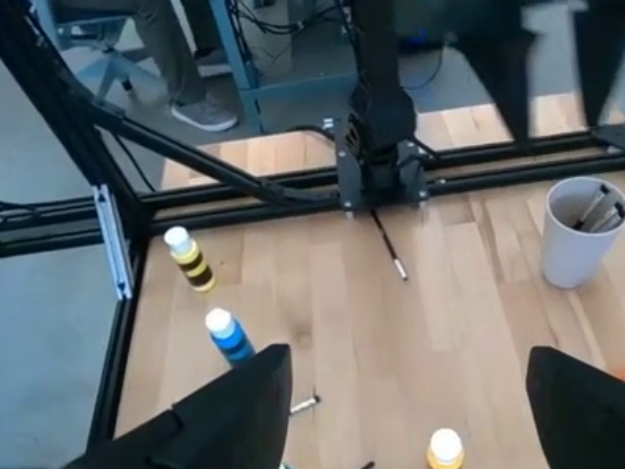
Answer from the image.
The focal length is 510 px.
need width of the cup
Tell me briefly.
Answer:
Somewhere near 0.075 m.
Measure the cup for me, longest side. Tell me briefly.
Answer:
I'd guess 0.126 m.
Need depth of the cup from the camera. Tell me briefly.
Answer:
Somewhere near 0.558 m.
